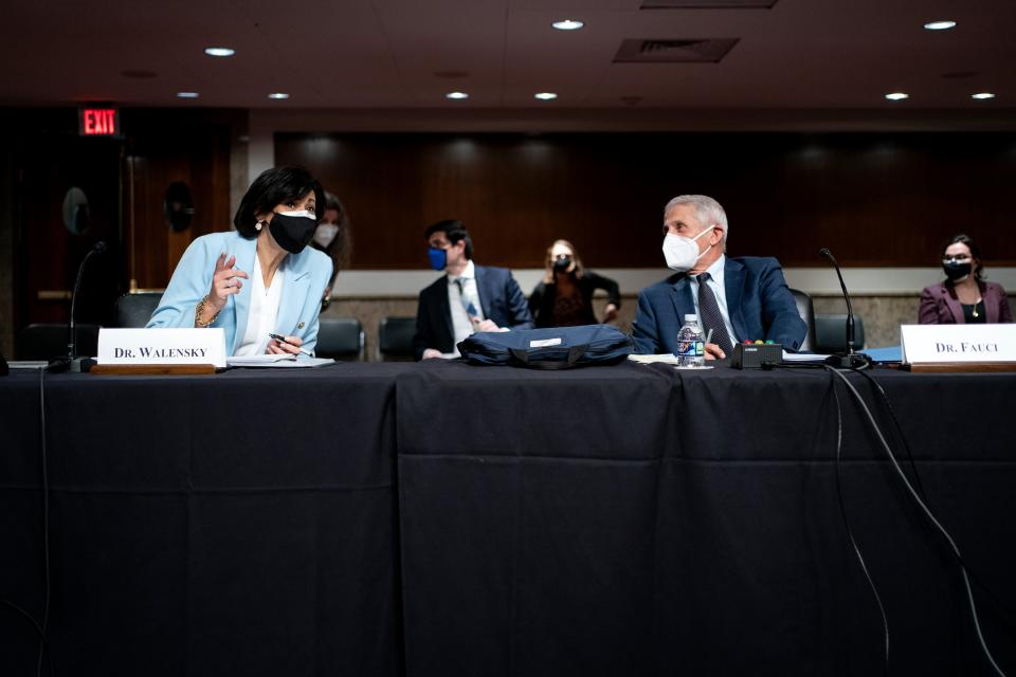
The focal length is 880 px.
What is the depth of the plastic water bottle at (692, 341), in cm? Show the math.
Opposite edges: (691, 314), (691, 368)
Physical size ≈ 13.4 cm
Size in pixels = 368 - 314 = 54 px
Depth = focal length · physical size / size in pixels = 880 · 13.4 / 54 = 218.4 cm
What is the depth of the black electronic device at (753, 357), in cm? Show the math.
Opposite edges: (731, 355), (782, 355)
Physical size ≈ 11.8 cm
Size in pixels = 782 - 731 = 51 px
Depth = focal length · physical size / size in pixels = 880 · 11.8 / 51 = 203.6 cm
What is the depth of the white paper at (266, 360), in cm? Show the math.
Opposite edges: (226, 360), (298, 360)
Physical size ≈ 17.7 cm
Size in pixels = 298 - 226 = 72 px
Depth = focal length · physical size / size in pixels = 880 · 17.7 / 72 = 216.3 cm
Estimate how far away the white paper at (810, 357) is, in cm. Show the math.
Opposite edges: (782, 351), (830, 356)
Physical size ≈ 11.6 cm
Size in pixels = √((830 - 782)² + (356 - 351)²) = 48 px
Depth = focal length · physical size / size in pixels = 880 · 11.6 / 48 = 212.7 cm
